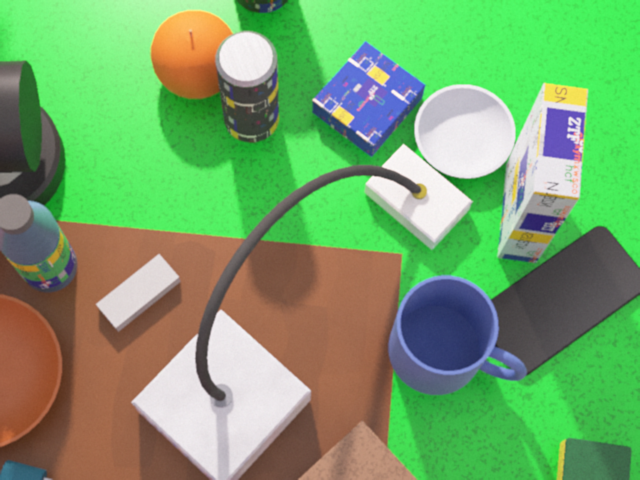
Question: From the box at (543, 173), how far is the spot at pixel (431, 220) in m? Use a full sentence.
Answer: The spot at pixel (431, 220) lies at a distance from the box at (543, 173) of about 0.171 m.

Question: From the mug at (447, 337), how far is the phone at (565, 297) in m? Use a full sentence.
Answer: The phone at (565, 297) lies at a distance from the mug at (447, 337) of about 0.115 m.

Question: From the can at (248, 86), how far is the spot at pixel (405, 173) in m? Use a full sentence.
Answer: The spot at pixel (405, 173) lies at a distance from the can at (248, 86) of about 0.180 m.

Question: From the spot at pixel (230, 22), how far is the spot at pixel (329, 416) in m? Use a full sentence.
Answer: The spot at pixel (329, 416) lies at a distance from the spot at pixel (230, 22) of about 0.402 m.

Question: From the spot at pixel (286, 333), how far is the spot at pixel (223, 5) in m? Use a full sentence.
Answer: The spot at pixel (223, 5) lies at a distance from the spot at pixel (286, 333) of about 0.340 m.

Question: I want to know how far the box at (543, 173) is from the camera. Use m. Use a full sentence.
Answer: As far as I can tell, the box at (543, 173) is 0.952 m from the camera.

Question: What's the depth of the spot at pixel (286, 333) in this frame in m? Use a full sentence.
Answer: The spot at pixel (286, 333) lies at roughly 1.094 m from the camera.

